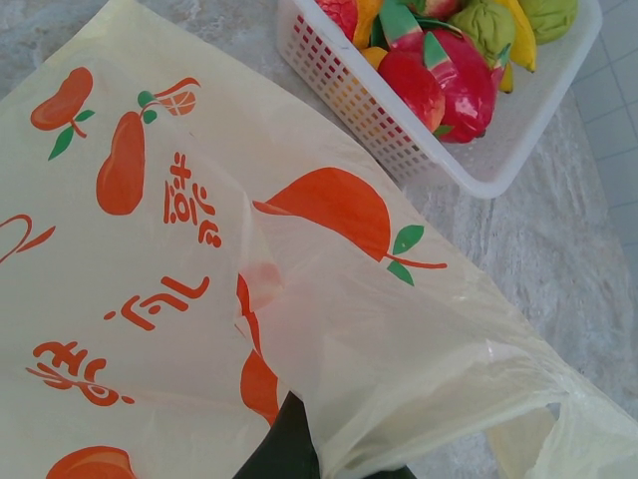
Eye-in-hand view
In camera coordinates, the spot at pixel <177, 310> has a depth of 231 millimeters.
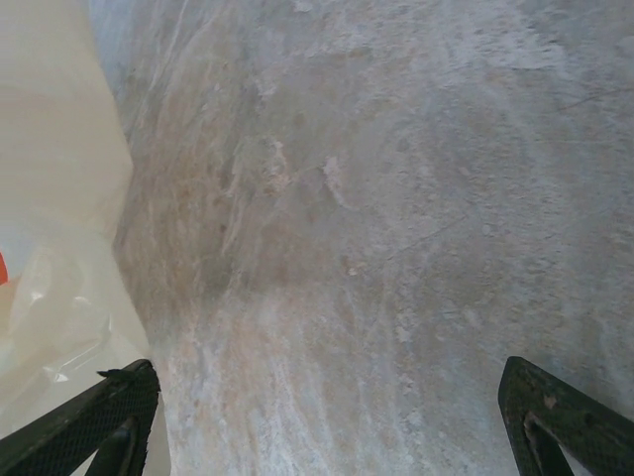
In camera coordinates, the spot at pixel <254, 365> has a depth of 175 millimeters.
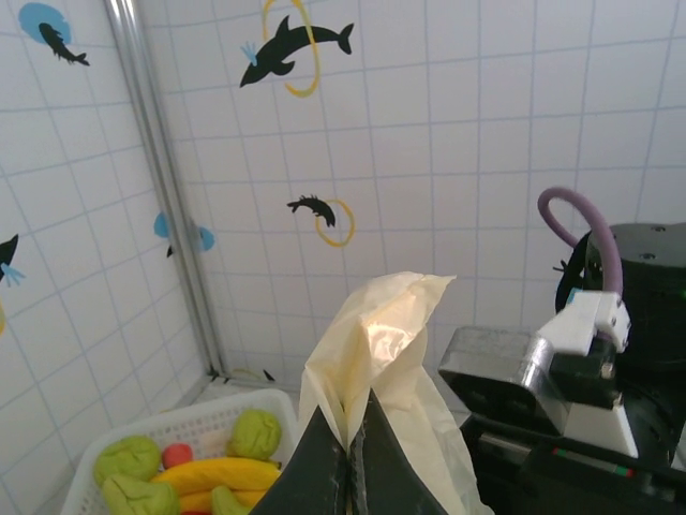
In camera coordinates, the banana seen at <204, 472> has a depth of 518 millimeters.
